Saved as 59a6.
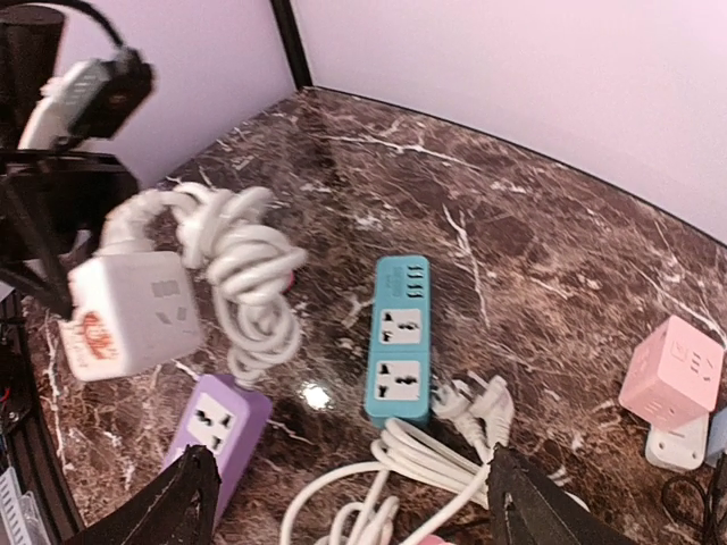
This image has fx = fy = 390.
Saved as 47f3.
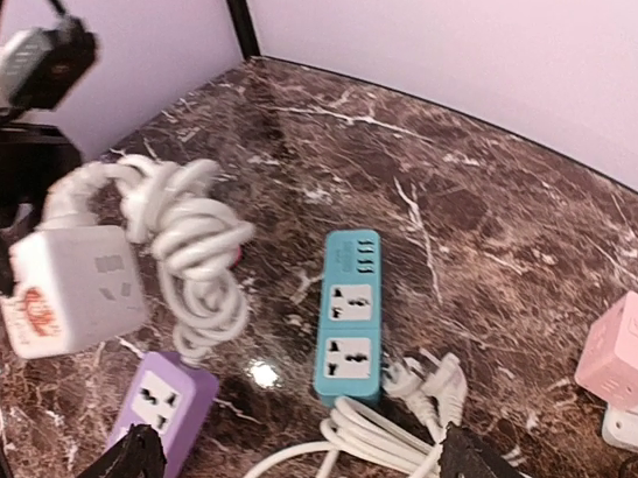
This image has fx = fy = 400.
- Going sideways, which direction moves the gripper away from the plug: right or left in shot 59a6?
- right
